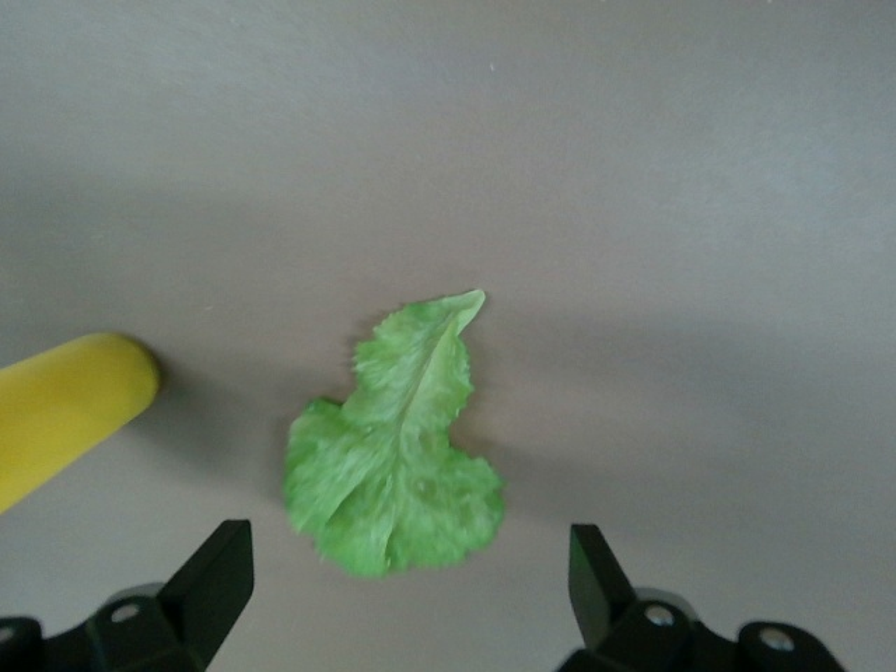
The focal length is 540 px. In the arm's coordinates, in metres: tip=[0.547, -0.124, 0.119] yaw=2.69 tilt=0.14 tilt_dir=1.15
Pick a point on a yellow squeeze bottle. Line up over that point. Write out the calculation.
Yellow squeeze bottle: pixel (73, 392)
Going straight down, the gripper lands at: (425, 406)
Error right in the picture ≈ -0.146 m
Error up in the picture ≈ 0.022 m
Picture right, in the arm's axes = (cos(yaw), sin(yaw)) = (cos(2.69), sin(2.69)) = (-0.900, 0.436)
Picture up, in the arm's axes = (-sin(yaw), cos(yaw)) = (-0.436, -0.900)
Move = error right · picture right + error up · picture up = -0.146 · (-0.900, 0.436) + 0.022 · (-0.436, -0.900) = (0.122, -0.083) m
Goal = tip + move = (0.547, -0.124) + (0.122, -0.083) = (0.669, -0.207) m
Distance to move = √(0.122² + (-0.083)²) = 0.148 m
Lined up before the move (within 0.02 m)? 0.148 ≥ 0.02, so no
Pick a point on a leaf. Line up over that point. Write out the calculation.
Leaf: pixel (387, 497)
Going straight down, the gripper lands at: (425, 406)
Error right in the picture ≈ -0.022 m
Error up in the picture ≈ -0.054 m
Picture right, in the arm's axes = (cos(yaw), sin(yaw)) = (cos(2.69), sin(2.69)) = (-0.900, 0.436)
Picture up, in the arm's axes = (-sin(yaw), cos(yaw)) = (-0.436, -0.900)
Move = error right · picture right + error up · picture up = -0.022 · (-0.900, 0.436) + (-0.054) · (-0.436, -0.900) = (0.043, 0.039) m
Goal = tip + move = (0.547, -0.124) + (0.043, 0.039) = (0.590, -0.085) m
Distance to move = √(0.043² + 0.039²) = 0.058 m
Lined up before the move (within 0.02 m)? 0.058 ≥ 0.02, so no
